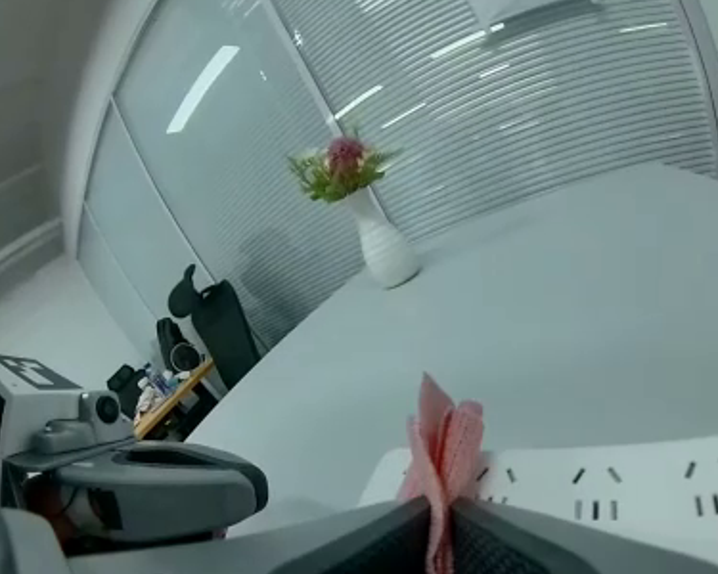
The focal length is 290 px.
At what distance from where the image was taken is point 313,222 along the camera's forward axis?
126.9 centimetres

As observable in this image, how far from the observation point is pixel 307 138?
1111 millimetres

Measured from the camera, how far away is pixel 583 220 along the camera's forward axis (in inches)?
15.33

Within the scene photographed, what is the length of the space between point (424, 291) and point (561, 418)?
0.360m

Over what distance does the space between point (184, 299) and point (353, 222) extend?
2.958ft

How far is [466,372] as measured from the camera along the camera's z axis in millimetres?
220

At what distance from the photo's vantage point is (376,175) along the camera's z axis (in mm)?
578

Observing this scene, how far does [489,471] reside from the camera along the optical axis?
0.327ft

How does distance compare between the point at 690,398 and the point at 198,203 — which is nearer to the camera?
the point at 690,398

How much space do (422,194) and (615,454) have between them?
38.48 inches

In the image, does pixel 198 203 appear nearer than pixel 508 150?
No

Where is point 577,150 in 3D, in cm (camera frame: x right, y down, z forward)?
(58.6, -43.7, 67.6)

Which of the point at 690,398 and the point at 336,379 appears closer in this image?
the point at 690,398

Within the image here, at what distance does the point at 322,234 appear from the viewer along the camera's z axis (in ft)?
4.162

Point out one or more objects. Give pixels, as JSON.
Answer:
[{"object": "pink cloth", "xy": [448, 454]}]

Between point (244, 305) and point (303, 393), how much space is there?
4.882ft

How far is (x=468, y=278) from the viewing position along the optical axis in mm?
423

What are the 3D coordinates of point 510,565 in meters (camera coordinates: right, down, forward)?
(0.035, 0.071, 0.045)
